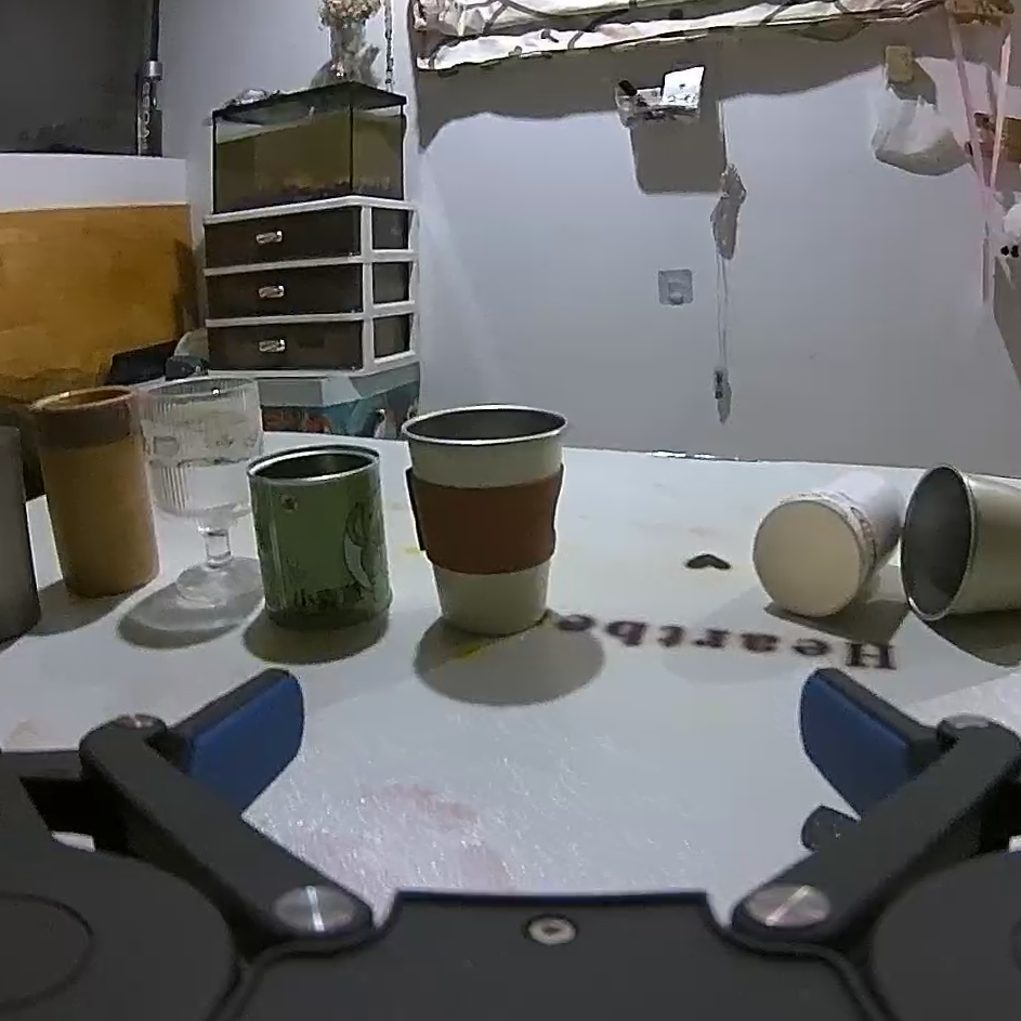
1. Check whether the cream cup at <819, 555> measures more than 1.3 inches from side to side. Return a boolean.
true
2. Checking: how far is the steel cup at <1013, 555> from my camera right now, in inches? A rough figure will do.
about 14 inches
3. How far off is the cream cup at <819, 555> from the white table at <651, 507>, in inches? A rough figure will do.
about 8 inches
